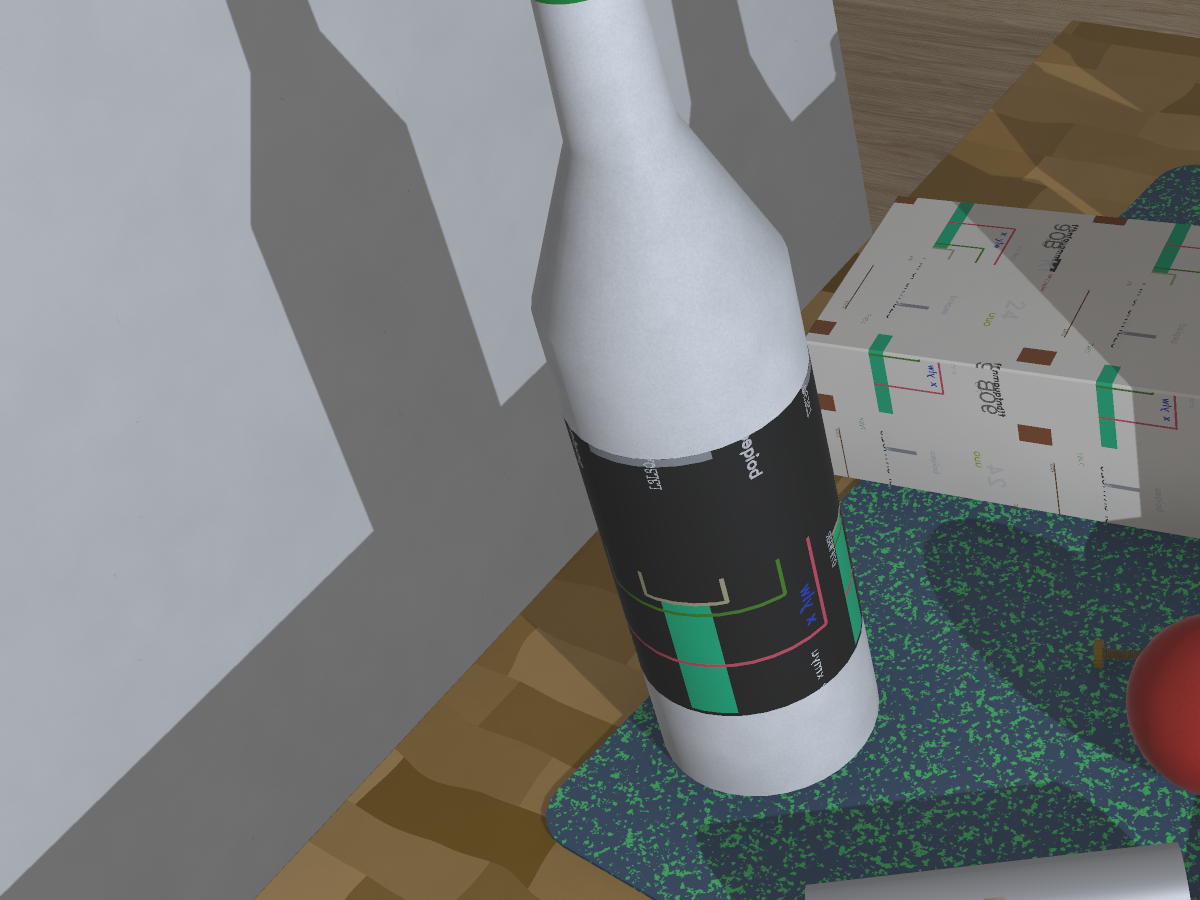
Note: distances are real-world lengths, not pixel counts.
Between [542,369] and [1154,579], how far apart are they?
369 mm

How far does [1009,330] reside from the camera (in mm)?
722

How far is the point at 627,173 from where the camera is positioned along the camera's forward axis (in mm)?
542

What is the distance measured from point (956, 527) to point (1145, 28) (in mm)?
2093

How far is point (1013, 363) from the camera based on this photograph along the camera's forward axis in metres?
0.708

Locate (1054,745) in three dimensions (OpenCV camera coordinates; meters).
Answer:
(0.148, 0.096, 0.661)

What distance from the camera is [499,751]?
2.354 feet

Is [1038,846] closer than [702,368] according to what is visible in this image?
No

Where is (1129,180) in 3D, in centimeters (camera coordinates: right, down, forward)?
(23.3, -11.8, 89.2)

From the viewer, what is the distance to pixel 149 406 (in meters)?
0.800

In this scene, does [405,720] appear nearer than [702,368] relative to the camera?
No

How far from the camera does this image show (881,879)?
0.606 metres

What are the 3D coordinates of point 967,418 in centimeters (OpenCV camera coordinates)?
(13.2, -1.1, 73.1)

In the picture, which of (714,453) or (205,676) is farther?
(205,676)

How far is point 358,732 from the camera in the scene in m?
0.951

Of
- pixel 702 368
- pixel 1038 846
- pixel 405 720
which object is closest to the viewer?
pixel 702 368

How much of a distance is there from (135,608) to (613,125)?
37.5 cm

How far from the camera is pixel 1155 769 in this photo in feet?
2.038

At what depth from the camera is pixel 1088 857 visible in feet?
1.952

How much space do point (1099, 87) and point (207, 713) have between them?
50.0cm

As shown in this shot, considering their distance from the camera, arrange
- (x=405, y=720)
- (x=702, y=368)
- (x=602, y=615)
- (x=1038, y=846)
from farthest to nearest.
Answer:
(x=405, y=720), (x=602, y=615), (x=1038, y=846), (x=702, y=368)

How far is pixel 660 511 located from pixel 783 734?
10.4 cm

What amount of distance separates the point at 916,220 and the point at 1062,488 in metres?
0.125
